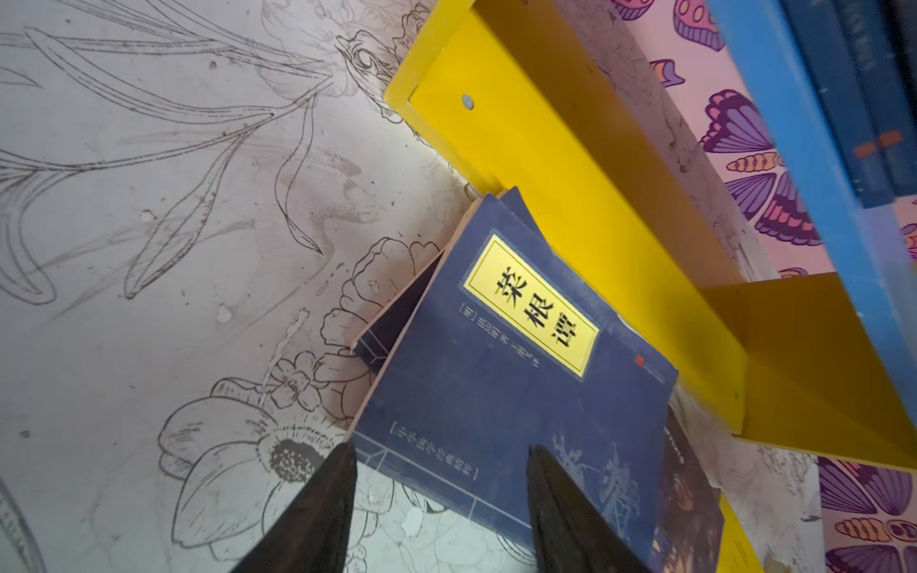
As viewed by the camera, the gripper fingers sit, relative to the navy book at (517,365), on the left.
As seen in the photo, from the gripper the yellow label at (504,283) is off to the right.
